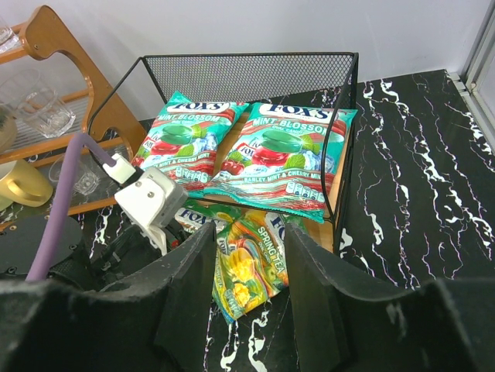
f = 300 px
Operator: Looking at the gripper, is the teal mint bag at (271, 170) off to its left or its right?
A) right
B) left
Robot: A) right
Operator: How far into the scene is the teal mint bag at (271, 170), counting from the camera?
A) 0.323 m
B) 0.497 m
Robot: A) 0.323 m
